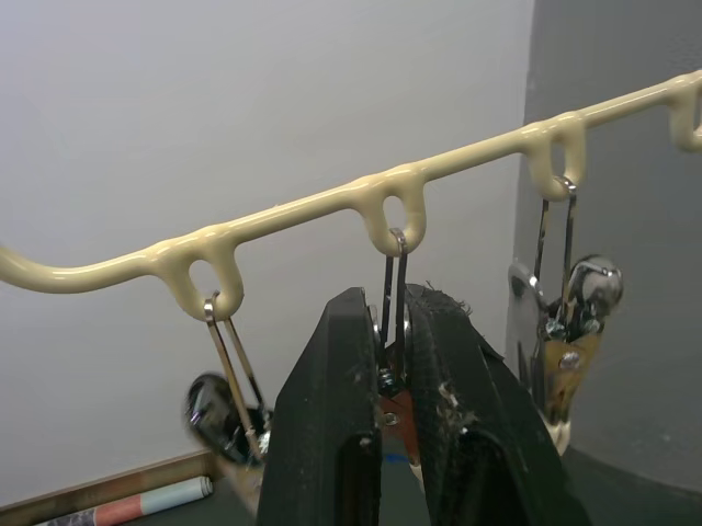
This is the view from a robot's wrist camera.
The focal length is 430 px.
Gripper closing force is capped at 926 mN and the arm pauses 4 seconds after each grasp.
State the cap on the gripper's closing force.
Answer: 926 mN
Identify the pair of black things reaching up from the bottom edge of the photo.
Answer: The gripper's fingers
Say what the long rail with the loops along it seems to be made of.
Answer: Glossy plastic or coated material
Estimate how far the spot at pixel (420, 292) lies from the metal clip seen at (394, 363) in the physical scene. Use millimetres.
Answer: 16 mm
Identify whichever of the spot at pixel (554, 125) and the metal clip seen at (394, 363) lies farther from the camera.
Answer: The spot at pixel (554, 125)
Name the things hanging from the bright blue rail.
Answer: Clips, but the rail is cream
